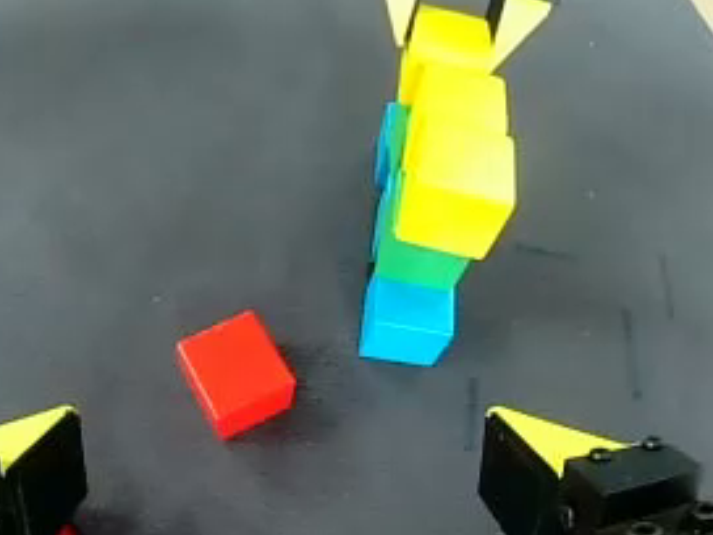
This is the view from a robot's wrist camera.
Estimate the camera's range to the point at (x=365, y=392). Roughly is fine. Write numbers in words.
Twenty-one centimetres
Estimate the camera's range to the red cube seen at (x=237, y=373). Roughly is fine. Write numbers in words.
Eighteen centimetres
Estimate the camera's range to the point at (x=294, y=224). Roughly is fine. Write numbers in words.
Twenty-five centimetres
